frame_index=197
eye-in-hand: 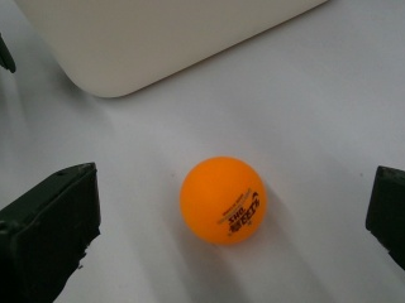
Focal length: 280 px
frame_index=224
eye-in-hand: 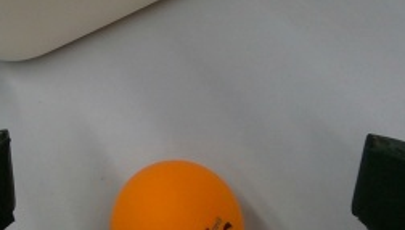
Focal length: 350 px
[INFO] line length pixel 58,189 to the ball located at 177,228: 66 mm
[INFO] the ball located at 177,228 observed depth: 90 mm
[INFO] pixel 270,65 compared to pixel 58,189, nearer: pixel 58,189
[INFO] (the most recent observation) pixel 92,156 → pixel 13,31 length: 66 mm
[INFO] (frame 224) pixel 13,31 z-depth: 142 mm
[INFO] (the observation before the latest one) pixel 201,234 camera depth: 118 mm
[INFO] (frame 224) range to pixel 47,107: 153 mm
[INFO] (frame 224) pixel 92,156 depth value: 141 mm
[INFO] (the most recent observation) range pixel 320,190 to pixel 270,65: 62 mm
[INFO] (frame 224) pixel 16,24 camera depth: 140 mm
